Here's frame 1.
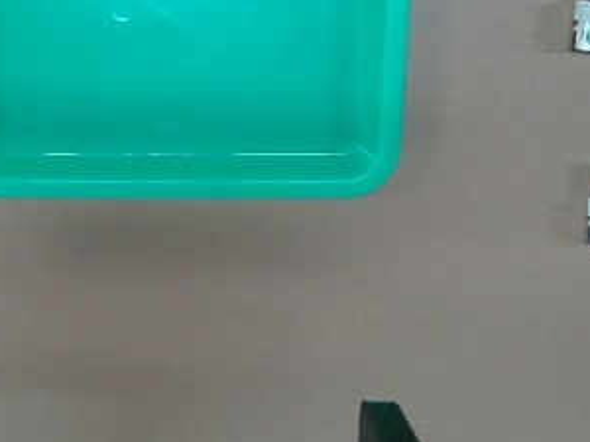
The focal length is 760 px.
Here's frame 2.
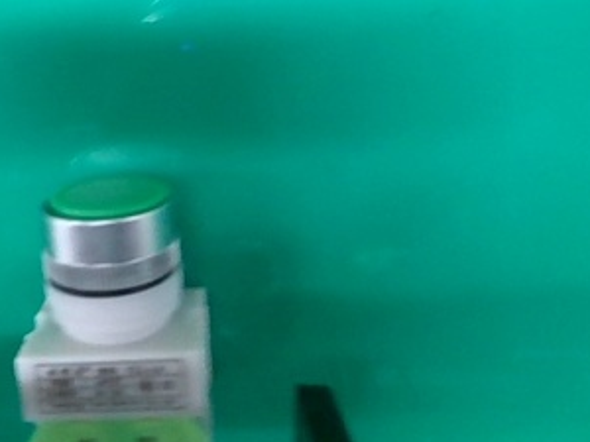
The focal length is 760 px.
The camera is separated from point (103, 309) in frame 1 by 0.60 metres.
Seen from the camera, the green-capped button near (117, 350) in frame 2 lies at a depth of 0.15 metres.
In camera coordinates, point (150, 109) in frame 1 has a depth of 0.55 metres.
